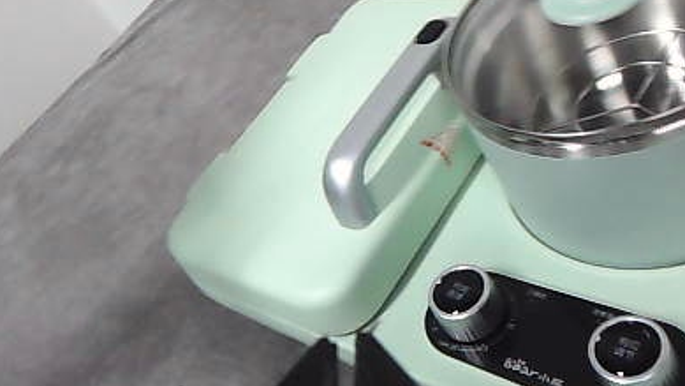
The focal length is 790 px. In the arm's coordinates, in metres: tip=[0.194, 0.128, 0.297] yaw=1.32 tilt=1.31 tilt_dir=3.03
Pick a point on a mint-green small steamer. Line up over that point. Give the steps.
Mint-green small steamer: pixel (662, 177)
Where the gripper would land: below the image
Error right in the image: about 0.069 m
Error up in the image: about 0.178 m
Image right, in the arm's axes = (cos(yaw), sin(yaw)) = (cos(1.32), sin(1.32)) = (0.248, 0.969)
Image up, in the arm's axes = (-sin(yaw), cos(yaw)) = (-0.969, 0.248)
Move = error right * image right + error up * image up = 0.069 * (0.248, 0.969) + 0.178 * (-0.969, 0.248) = (-0.155, 0.111) m
Target = tip + move = (0.194, 0.128) + (-0.155, 0.111) = (0.039, 0.239) m
Distance to move = sqrt((-0.155)^2 + 0.111^2) = 0.191 m
Lined up already (within 0.02 m)? 0.191 >= 0.02, so no
